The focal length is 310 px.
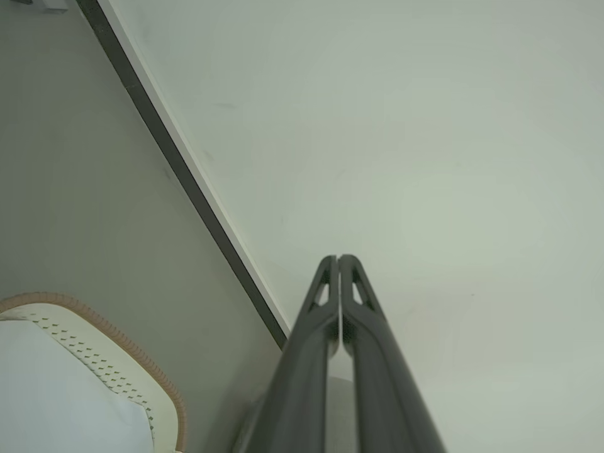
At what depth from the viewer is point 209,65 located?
2.038 ft

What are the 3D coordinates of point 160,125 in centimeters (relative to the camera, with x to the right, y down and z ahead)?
(-30.2, -21.7, 69.5)

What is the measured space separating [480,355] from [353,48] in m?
0.859

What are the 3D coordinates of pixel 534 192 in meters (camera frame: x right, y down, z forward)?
(0.480, -0.072, 0.586)

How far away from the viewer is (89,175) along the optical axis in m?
0.563

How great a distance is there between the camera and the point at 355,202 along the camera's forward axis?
689 millimetres

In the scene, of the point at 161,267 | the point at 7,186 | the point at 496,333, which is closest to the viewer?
the point at 7,186

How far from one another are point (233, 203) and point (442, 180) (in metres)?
0.481

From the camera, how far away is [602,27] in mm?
440

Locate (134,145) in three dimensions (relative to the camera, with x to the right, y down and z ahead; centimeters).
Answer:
(-34.5, -16.9, 67.1)

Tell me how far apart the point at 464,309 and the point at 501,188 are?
341 millimetres

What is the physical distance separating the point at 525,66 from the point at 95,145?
776mm

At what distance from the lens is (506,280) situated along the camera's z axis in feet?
2.270

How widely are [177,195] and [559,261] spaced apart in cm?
89.8

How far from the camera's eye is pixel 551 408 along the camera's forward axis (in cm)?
85.9

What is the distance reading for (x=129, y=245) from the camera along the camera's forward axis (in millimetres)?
601

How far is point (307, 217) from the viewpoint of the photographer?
734 mm

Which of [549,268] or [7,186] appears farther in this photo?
[549,268]

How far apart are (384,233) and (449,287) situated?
22.7 centimetres

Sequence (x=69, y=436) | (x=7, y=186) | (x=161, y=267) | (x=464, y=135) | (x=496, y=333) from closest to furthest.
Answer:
(x=69, y=436)
(x=7, y=186)
(x=464, y=135)
(x=161, y=267)
(x=496, y=333)

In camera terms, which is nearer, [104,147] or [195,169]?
[104,147]

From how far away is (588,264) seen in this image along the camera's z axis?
24.53 inches
